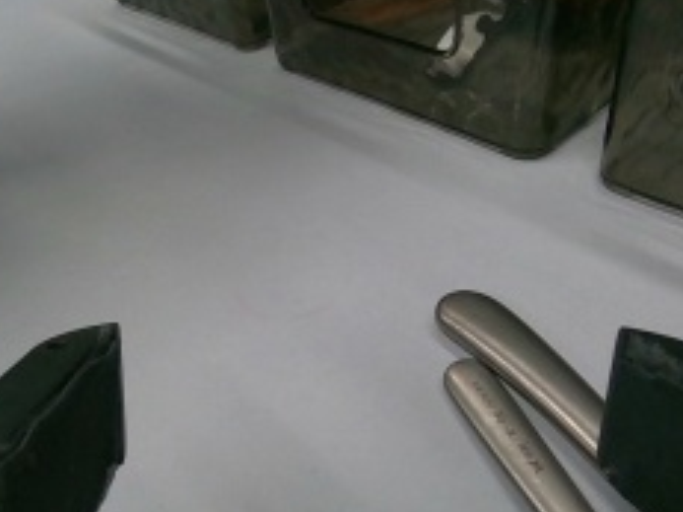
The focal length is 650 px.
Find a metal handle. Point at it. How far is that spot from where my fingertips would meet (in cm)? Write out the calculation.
Where the fingertips would meet: at (349, 348), depth ≈ 11.2 cm
Metal handle: at (483, 327), depth ≈ 17.3 cm
Forward = object depth - fingertip depth = 17.3 - 11.2 = 6.1 cm
Right of the fingertips ≈ 4.1 cm
Down from the fingertips ≈ -0.2 cm
Distance = √(forward² + right² + down²) = √(6.1² + 4.1² + (-0.2)²) = 7.4 cm
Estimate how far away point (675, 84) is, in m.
0.176
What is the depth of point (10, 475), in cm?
6.1
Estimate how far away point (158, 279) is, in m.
0.219
